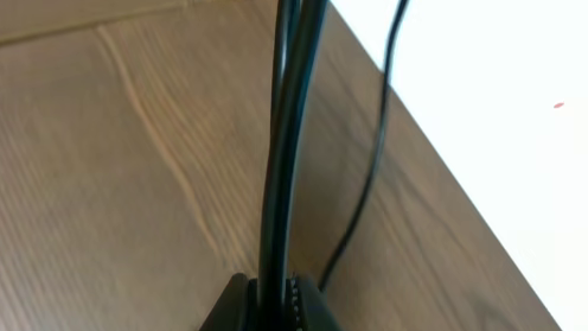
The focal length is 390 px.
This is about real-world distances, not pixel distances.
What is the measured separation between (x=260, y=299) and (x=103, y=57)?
41.8 centimetres

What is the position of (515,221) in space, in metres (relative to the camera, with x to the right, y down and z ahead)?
(0.286, 0.072, 0.513)

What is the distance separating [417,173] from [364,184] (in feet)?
0.31

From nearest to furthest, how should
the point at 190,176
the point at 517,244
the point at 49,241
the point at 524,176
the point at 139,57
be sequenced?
the point at 49,241 → the point at 190,176 → the point at 139,57 → the point at 524,176 → the point at 517,244

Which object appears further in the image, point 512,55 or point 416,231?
point 416,231

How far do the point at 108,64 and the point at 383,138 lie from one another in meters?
0.36

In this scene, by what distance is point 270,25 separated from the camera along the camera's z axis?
21.29 inches

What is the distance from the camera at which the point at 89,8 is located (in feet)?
1.41

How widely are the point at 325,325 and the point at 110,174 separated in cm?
35.7

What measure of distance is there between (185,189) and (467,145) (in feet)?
1.23

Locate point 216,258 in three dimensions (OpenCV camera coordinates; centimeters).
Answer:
(-7.8, 9.3, 38.5)

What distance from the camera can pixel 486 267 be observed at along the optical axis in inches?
20.65

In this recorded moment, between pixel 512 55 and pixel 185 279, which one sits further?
pixel 512 55

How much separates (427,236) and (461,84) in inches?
7.90

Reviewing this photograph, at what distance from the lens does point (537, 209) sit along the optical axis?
0.49 metres

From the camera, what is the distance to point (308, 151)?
486 mm

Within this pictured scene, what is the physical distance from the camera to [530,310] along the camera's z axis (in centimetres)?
52.5

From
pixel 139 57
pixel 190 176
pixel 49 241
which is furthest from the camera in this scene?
pixel 139 57

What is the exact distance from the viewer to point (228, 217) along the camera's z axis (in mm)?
407

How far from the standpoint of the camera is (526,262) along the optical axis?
1.707 feet

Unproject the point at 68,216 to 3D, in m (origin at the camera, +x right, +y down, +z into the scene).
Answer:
(-0.208, 0.047, 0.342)

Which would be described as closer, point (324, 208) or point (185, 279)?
point (185, 279)

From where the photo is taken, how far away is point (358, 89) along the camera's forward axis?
563mm
